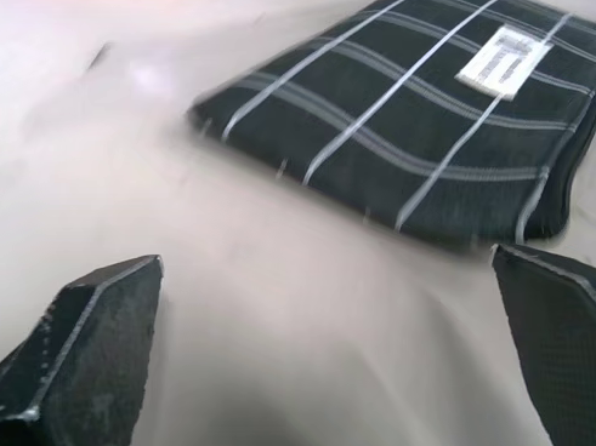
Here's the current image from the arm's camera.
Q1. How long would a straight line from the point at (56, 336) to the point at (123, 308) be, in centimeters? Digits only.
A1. 1.5

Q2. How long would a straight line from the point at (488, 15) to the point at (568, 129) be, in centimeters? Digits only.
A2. 8.3

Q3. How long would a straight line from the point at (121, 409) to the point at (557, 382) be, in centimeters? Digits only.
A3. 7.0

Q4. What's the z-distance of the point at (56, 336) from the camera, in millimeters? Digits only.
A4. 63

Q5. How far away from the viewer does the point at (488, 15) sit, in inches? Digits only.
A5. 9.3

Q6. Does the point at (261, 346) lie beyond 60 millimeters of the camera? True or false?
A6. true

